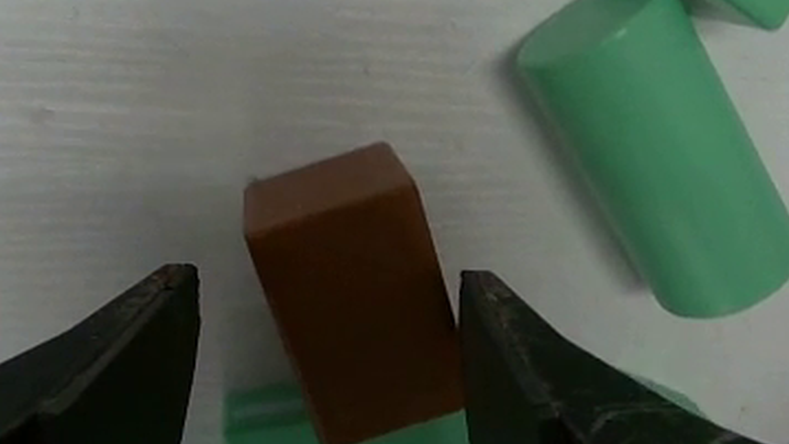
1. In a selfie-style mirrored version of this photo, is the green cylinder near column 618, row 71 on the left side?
Yes.
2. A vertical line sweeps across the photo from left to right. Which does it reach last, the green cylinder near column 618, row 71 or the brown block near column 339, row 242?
The green cylinder.
